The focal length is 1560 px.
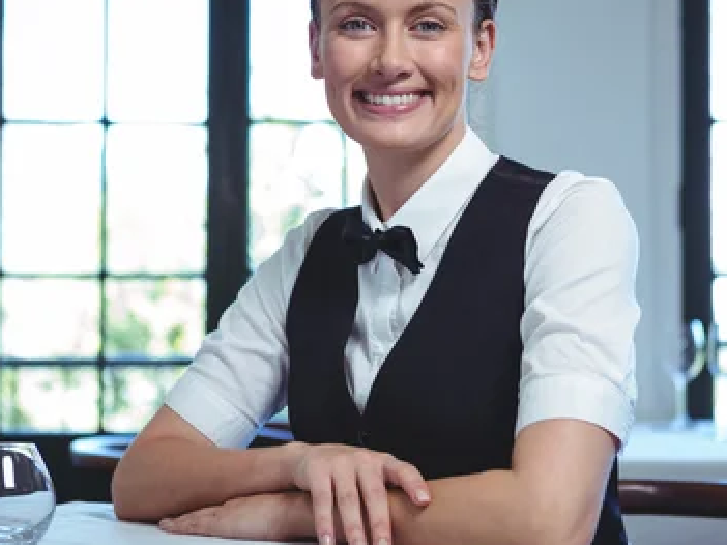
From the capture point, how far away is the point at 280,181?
4779 millimetres

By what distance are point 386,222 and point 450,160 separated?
0.33 ft

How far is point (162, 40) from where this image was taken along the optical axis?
480cm

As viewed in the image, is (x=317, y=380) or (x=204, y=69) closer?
(x=317, y=380)

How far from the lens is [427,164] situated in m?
1.72

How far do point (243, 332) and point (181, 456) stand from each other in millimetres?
258

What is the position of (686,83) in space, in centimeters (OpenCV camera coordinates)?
(97, -57, 466)

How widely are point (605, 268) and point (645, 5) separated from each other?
325cm

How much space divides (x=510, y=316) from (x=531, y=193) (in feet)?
0.53

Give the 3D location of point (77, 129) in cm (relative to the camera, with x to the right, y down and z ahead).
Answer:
(-88, -44, 482)

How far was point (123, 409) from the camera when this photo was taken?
15.8 feet

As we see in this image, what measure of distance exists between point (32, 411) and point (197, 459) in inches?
134

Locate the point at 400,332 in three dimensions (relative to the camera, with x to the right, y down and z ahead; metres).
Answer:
(0.04, 0.06, 1.63)

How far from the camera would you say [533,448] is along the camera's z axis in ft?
4.46

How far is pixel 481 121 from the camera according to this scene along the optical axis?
6.45 feet

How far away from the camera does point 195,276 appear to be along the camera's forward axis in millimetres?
4758

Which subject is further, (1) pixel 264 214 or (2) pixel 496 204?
(1) pixel 264 214

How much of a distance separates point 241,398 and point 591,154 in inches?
119

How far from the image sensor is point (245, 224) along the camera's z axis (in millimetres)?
4738

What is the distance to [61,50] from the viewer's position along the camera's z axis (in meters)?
4.83

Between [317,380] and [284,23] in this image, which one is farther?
[284,23]
